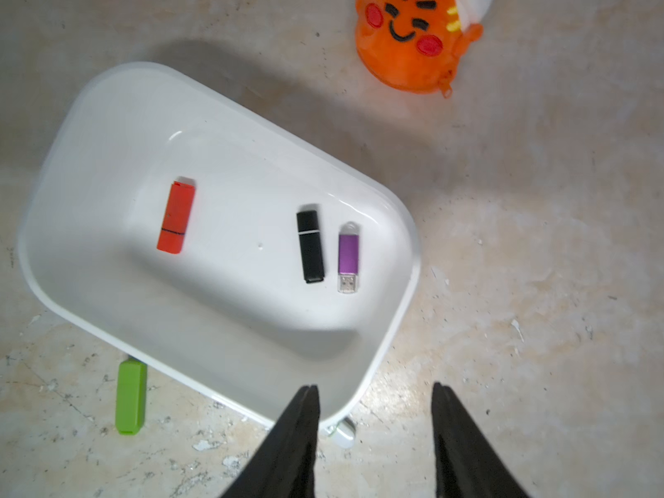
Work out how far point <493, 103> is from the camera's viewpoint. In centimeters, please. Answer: 22.9 centimeters.
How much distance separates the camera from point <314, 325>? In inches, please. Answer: 9.7 inches.
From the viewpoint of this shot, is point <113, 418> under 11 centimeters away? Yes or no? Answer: No.
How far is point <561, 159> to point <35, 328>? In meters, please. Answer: 0.485 meters.
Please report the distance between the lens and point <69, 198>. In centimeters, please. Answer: 19.9 centimeters.
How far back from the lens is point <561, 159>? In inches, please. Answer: 8.8 inches.
